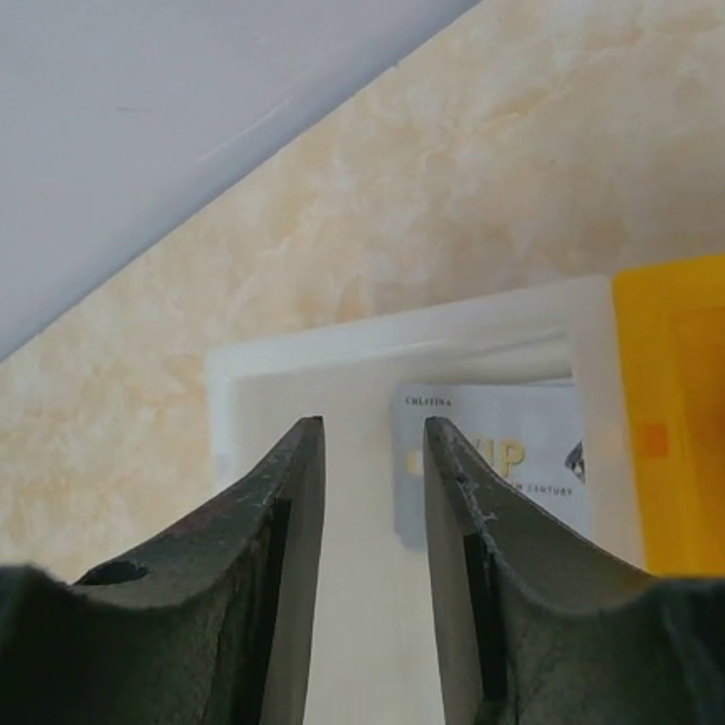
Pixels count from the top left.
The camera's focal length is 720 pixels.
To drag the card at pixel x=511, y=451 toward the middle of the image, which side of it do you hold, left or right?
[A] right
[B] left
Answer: [B]
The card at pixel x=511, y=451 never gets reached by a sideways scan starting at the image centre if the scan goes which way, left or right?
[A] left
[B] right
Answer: [A]
